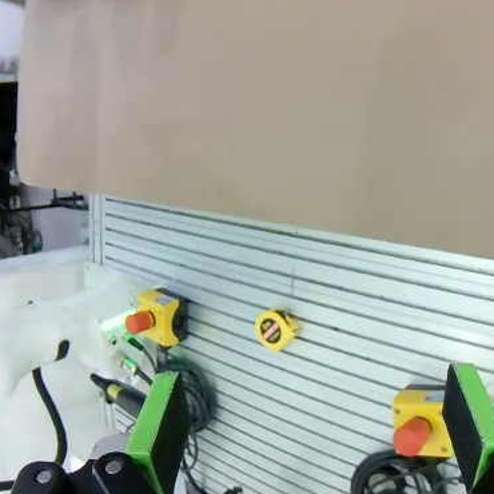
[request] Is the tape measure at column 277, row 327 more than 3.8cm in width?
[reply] Yes.
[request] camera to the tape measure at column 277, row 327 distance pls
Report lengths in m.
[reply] 0.701m.
